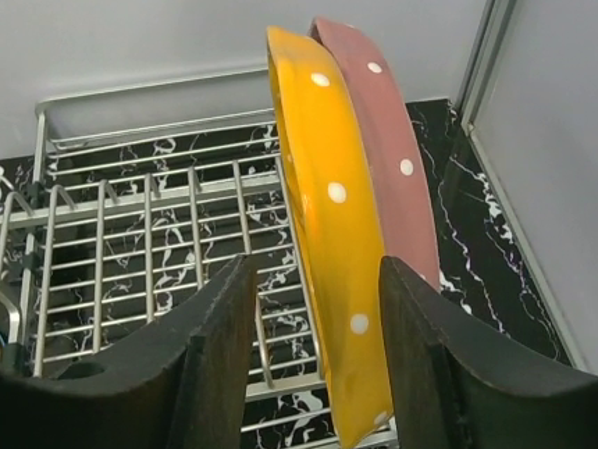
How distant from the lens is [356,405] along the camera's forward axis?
0.666 ft

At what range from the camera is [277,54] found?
0.638 ft

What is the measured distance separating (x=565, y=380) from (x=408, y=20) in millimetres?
596

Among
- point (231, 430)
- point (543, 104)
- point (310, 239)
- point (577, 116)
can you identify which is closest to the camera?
point (231, 430)

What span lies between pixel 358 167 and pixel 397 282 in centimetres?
6.3

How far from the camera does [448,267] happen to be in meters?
0.582

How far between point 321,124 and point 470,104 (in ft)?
1.886

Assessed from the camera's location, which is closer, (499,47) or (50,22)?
(50,22)

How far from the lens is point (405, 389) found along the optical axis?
107 millimetres

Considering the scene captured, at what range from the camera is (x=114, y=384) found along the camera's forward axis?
0.067 metres

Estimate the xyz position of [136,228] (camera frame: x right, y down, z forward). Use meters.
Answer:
(-0.180, 0.004, 0.616)

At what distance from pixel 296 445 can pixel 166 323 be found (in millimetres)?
432

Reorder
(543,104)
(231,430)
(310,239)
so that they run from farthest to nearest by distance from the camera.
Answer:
(543,104) → (310,239) → (231,430)

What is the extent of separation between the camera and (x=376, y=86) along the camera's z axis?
0.219 metres

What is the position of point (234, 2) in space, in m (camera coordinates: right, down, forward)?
(-0.066, -0.226, 0.545)

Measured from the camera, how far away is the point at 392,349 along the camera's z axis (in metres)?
0.122

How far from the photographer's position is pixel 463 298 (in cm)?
56.3

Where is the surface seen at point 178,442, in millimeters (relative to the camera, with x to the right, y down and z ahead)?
(-16, 28, 73)

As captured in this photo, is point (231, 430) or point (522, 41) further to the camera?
point (522, 41)

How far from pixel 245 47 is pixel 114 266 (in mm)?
276

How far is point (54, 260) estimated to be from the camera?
59.6 centimetres

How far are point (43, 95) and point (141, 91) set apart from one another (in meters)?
0.104

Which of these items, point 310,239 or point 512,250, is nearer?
point 310,239
